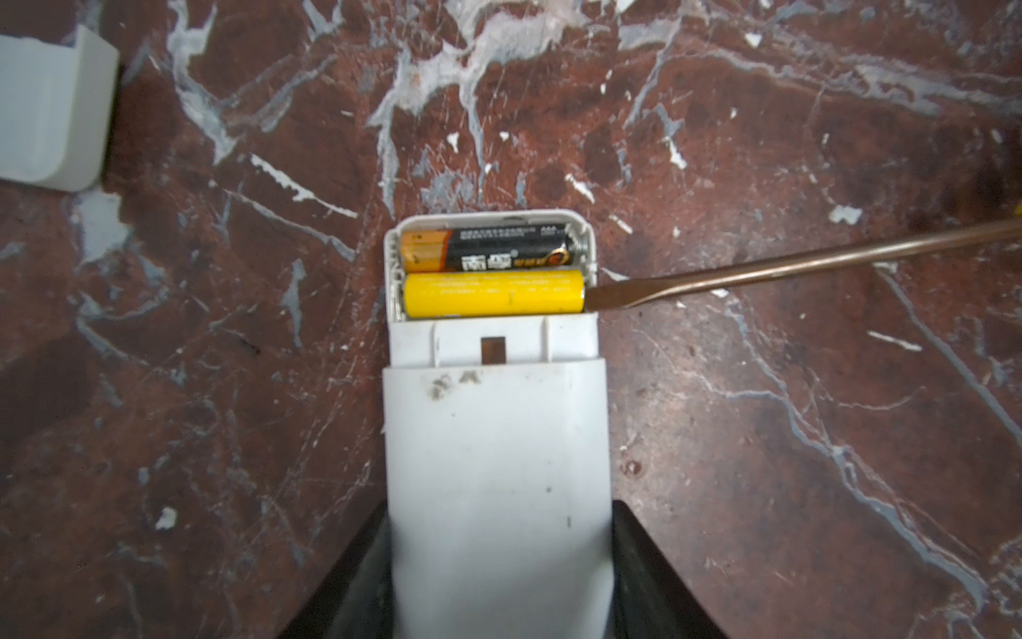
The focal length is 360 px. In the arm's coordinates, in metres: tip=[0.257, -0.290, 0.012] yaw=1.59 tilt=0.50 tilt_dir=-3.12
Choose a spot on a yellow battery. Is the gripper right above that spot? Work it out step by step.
Yellow battery: pixel (494, 293)
Going straight down, the gripper lands at: (506, 525)
Error right in the image ≈ -0.003 m
Error up in the image ≈ 0.056 m
Image right, in the arm's axes = (cos(yaw), sin(yaw)) = (cos(1.59), sin(1.59)) = (-0.019, 1.000)
Image up, in the arm's axes = (-sin(yaw), cos(yaw)) = (-1.000, -0.019)
Move = error right · image right + error up · image up = -0.003 · (-0.019, 1.000) + 0.056 · (-1.000, -0.019) = (-0.056, -0.004) m
Goal = tip + move = (0.257, -0.290) + (-0.056, -0.004) = (0.201, -0.294) m
Length of the move = √((-0.056)² + (-0.004)²) = 0.056 m
Lined up (within 0.02 m)? 0.056 ≥ 0.02, so no
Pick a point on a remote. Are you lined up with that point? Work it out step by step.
Remote: pixel (495, 442)
Going straight down, the gripper lands at: (506, 525)
Error right in the image ≈ -0.003 m
Error up in the image ≈ 0.024 m
Image right, in the arm's axes = (cos(yaw), sin(yaw)) = (cos(1.59), sin(1.59)) = (-0.019, 1.000)
Image up, in the arm's axes = (-sin(yaw), cos(yaw)) = (-1.000, -0.019)
Move = error right · image right + error up · image up = -0.003 · (-0.019, 1.000) + 0.024 · (-1.000, -0.019) = (-0.024, -0.003) m
Goal = tip + move = (0.257, -0.290) + (-0.024, -0.003) = (0.233, -0.293) m
Length of the move = √((-0.024)² + (-0.003)²) = 0.024 m
Lined up (within 0.02 m)? 0.024 ≥ 0.02, so no
